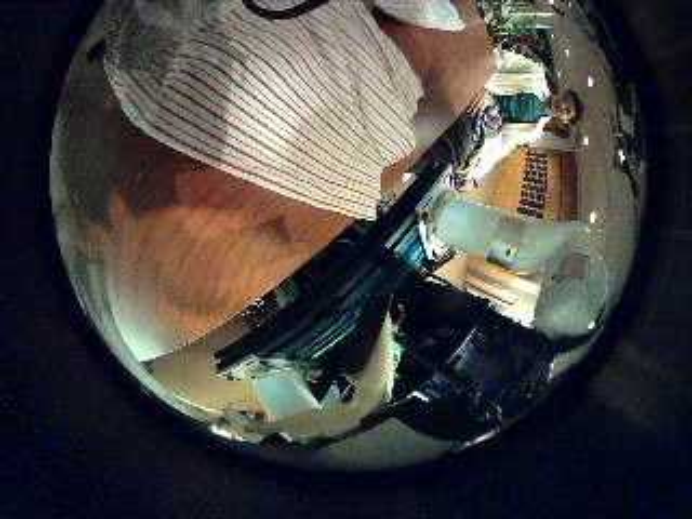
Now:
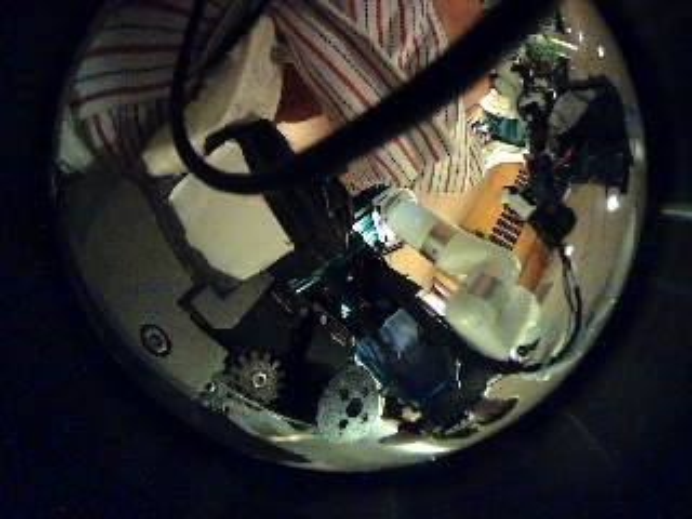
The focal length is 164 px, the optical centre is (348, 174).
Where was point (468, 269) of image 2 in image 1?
[548, 257]
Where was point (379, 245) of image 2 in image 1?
[427, 263]
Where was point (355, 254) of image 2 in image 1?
[402, 283]
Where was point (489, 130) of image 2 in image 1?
[500, 114]
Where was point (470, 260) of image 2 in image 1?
[548, 247]
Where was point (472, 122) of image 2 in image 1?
[483, 108]
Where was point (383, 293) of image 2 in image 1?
[442, 319]
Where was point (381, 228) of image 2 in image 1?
[428, 240]
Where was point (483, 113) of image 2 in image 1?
[491, 96]
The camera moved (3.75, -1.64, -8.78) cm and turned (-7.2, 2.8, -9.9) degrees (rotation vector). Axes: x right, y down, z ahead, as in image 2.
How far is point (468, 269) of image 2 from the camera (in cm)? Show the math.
Same point in image 1: (548, 257)
Lens distortion: too large to triangulate
Estimated depth ≈ 22.5 cm
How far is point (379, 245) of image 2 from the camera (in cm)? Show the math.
Same point in image 1: (427, 263)
Lens distortion: too large to triangulate
Estimated depth ≈ 43.3 cm
